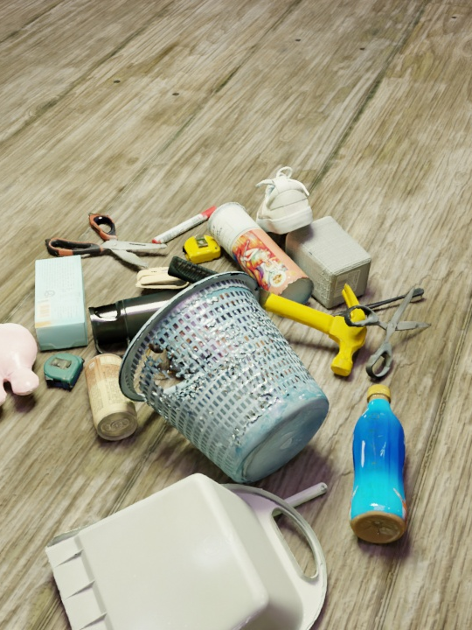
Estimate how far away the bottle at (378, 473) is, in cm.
98.3
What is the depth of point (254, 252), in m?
1.250
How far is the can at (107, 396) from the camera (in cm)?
109.1
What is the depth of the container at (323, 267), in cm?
126.0
